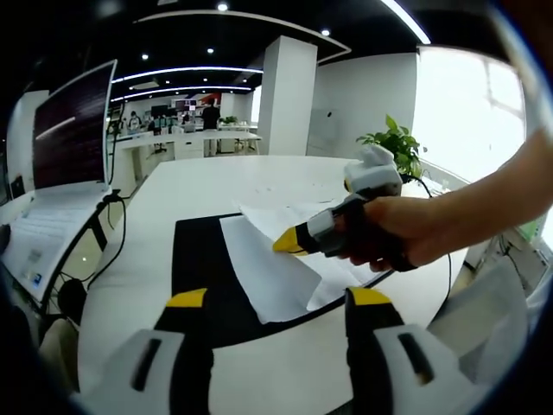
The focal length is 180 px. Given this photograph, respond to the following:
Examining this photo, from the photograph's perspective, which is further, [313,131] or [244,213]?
[313,131]

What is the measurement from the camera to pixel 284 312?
22.3 centimetres

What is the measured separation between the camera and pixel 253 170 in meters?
0.83

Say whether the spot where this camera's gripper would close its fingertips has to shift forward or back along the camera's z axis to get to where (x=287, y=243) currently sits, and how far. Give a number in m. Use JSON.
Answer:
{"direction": "forward", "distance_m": 0.119}

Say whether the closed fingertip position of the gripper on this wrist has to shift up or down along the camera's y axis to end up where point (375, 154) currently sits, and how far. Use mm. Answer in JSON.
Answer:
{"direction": "up", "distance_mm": 124}

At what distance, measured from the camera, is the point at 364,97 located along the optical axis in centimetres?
244.0

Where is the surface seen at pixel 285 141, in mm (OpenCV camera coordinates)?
(125, -1113, 2927)

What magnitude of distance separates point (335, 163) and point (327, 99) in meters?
2.84

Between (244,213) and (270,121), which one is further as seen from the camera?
(270,121)

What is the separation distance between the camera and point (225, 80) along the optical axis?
5.50 m

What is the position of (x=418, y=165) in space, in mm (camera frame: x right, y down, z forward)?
(752, -224, 741)

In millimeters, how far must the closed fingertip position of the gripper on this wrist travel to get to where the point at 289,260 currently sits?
130

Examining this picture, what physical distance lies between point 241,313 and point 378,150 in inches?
11.12

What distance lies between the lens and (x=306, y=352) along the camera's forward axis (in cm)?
17.2

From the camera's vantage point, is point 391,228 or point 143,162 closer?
point 391,228

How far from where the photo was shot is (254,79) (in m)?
5.58

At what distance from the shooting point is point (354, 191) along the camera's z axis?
0.20 meters

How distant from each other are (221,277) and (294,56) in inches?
127.89

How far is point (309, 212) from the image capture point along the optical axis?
1.579 feet

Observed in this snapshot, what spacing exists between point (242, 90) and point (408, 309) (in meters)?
7.80

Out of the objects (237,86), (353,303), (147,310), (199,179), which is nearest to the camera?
(353,303)

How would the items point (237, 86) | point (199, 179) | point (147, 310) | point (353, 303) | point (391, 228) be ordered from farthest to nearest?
point (237, 86)
point (199, 179)
point (147, 310)
point (391, 228)
point (353, 303)

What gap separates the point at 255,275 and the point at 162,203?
0.39 metres

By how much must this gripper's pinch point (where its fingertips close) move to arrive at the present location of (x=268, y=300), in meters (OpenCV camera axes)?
(-0.018, 0.077, 0.125)

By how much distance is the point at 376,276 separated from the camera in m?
0.28

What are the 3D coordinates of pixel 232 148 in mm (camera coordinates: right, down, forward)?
(-1316, -1687, 4886)

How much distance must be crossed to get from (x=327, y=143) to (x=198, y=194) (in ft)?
10.89
